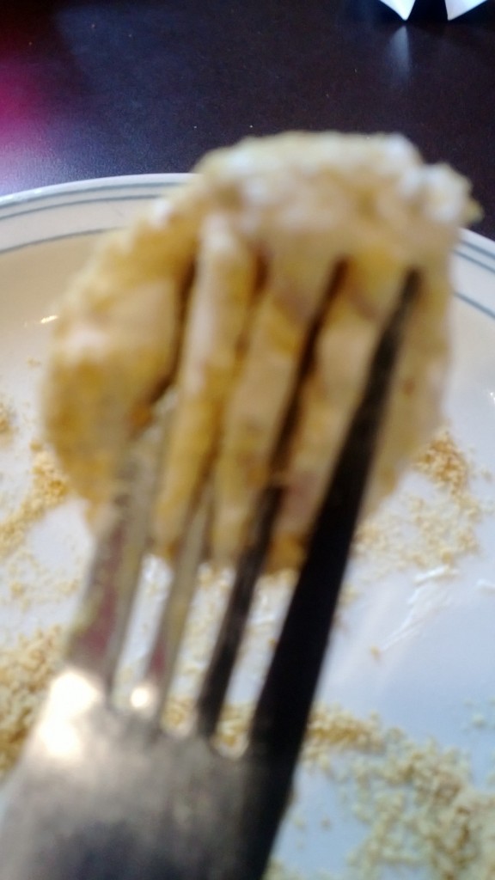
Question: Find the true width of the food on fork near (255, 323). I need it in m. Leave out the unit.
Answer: 0.040

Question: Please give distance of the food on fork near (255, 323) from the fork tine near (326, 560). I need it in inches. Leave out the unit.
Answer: 0.8

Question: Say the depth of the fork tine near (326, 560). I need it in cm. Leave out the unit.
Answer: 9.9

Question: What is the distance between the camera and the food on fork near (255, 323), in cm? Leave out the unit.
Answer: 9.5

